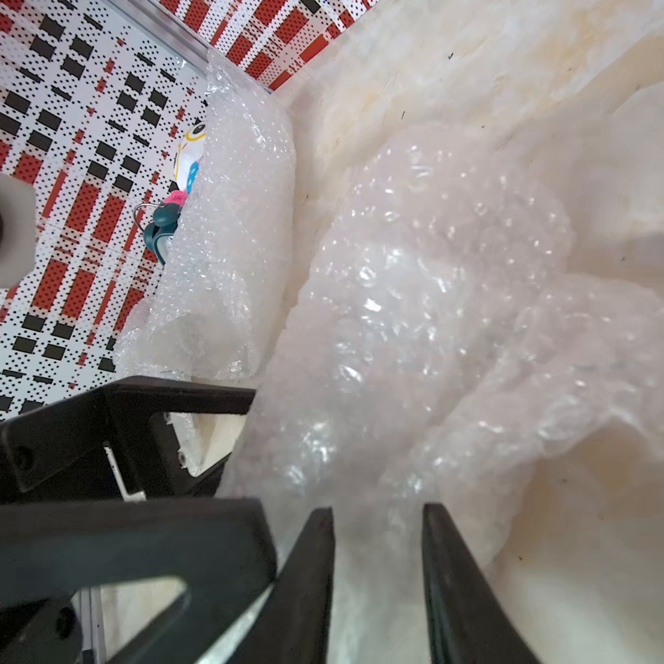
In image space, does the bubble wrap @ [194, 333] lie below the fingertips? No.
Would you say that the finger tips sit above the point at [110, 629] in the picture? Yes.
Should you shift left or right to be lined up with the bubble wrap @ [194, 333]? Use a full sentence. In this image, the bubble wrap @ [194, 333] sits on the gripper's left.
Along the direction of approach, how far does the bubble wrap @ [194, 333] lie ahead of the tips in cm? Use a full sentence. To be level with the bubble wrap @ [194, 333], the gripper must still advance 19.7 cm.
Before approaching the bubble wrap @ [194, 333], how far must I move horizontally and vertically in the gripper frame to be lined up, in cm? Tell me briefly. It's 14.3 cm left and 4.7 cm down.
